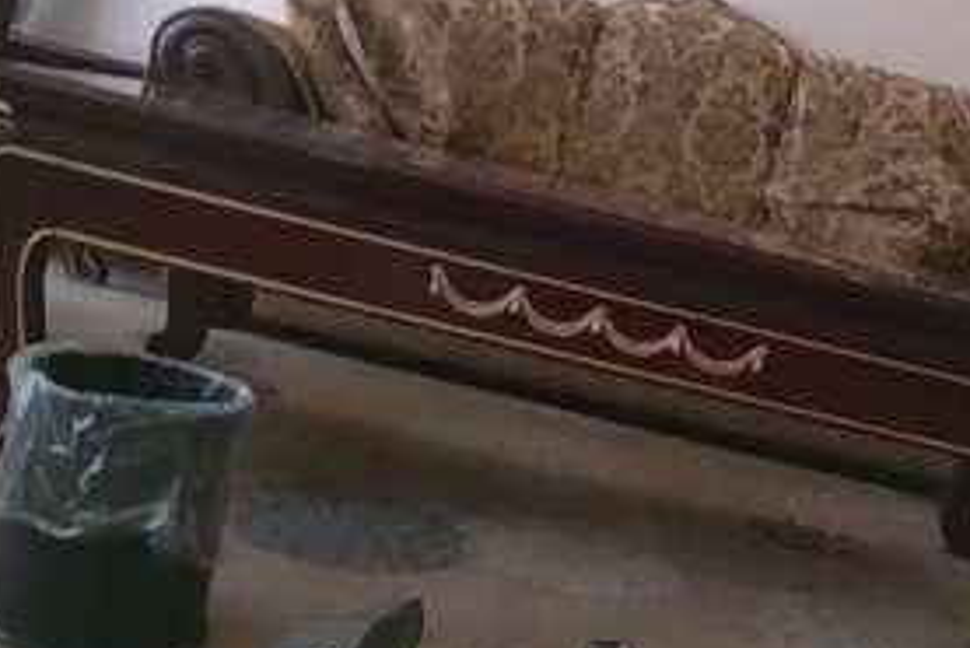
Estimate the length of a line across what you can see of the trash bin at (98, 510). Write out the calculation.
Real size ~ 19.3 cm
Edge pixels: (2, 495), (217, 529)
Size in pixels = sqrt((217 - 2)**2 + (529 - 495)**2) = 218 px
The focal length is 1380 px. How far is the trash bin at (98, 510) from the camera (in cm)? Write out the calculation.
Distance = focal length * real size / size in pixels = 1380 * 19.3 / 218 = 122.2 cm
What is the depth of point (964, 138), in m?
3.498
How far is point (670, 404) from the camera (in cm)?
288.0
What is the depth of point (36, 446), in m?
1.252
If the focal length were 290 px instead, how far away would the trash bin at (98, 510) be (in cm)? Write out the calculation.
Distance = focal length * real size / size in pixels = 290 * 19.3 / 218 = 25.7 cm
